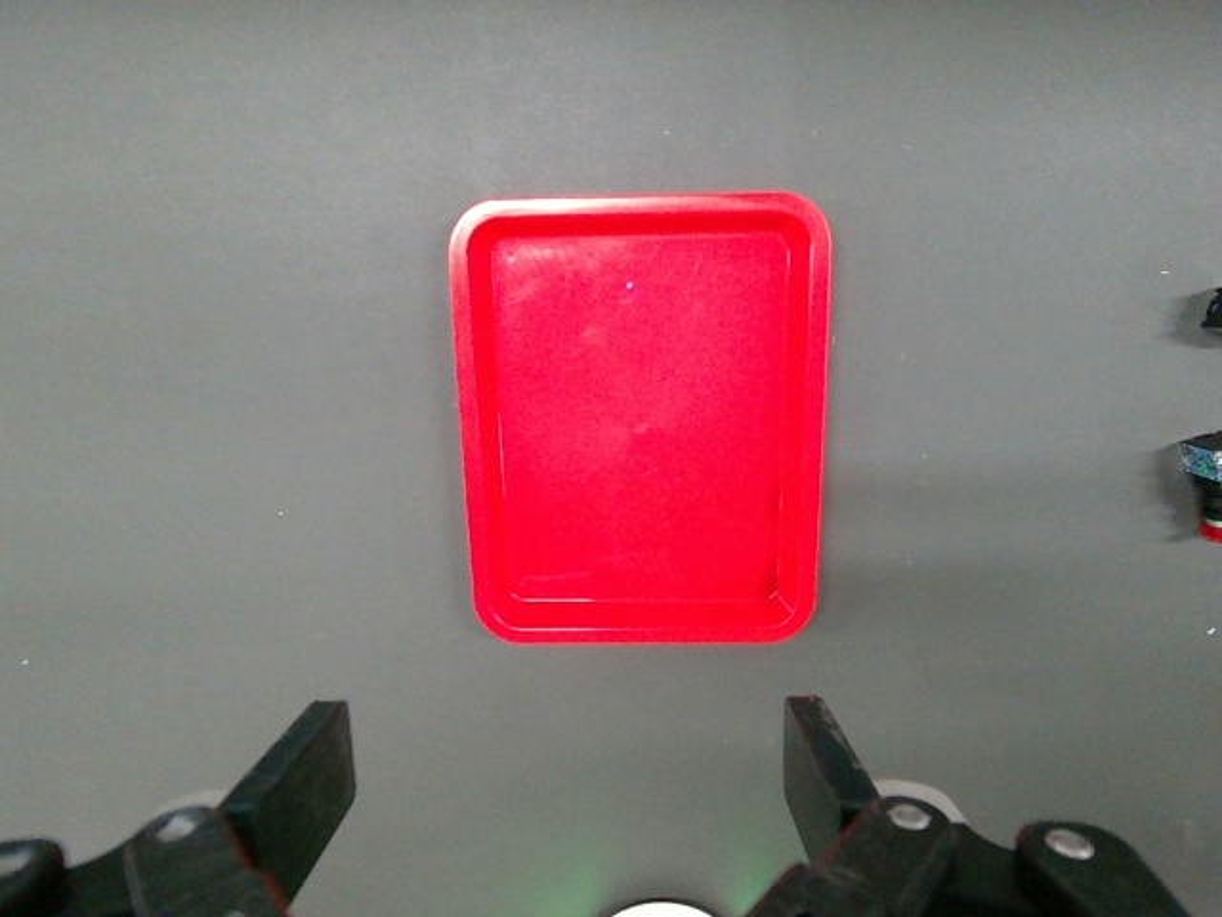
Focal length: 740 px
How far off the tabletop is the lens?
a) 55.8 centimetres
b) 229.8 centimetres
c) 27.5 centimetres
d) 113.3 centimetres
a
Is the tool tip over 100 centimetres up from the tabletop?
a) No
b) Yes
a
